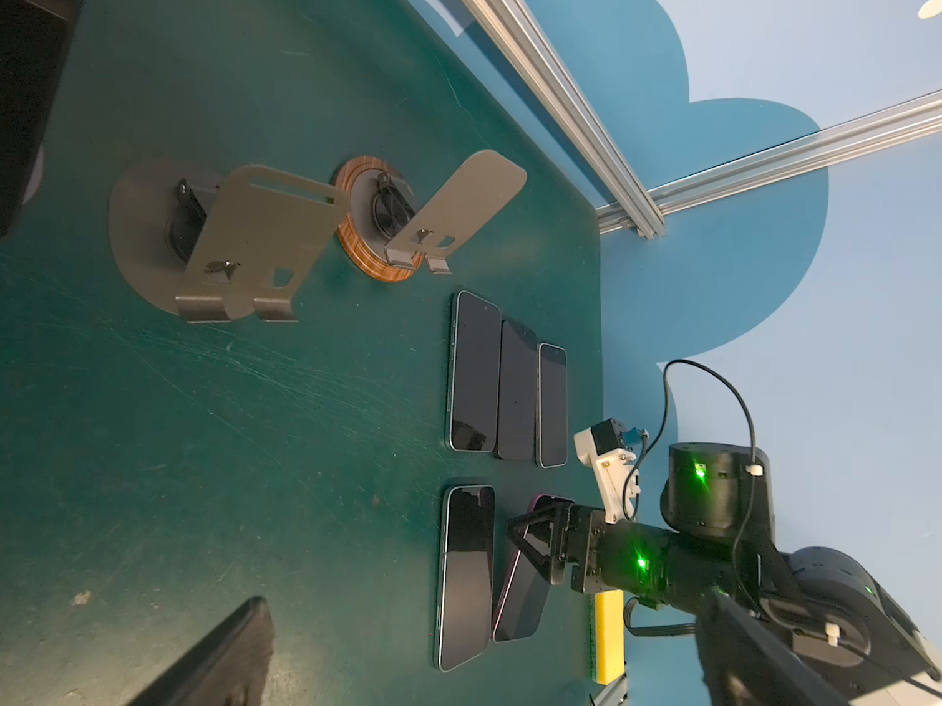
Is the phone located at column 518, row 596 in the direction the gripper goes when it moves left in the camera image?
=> no
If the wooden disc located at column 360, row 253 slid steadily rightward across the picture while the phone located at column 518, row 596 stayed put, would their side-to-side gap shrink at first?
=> yes
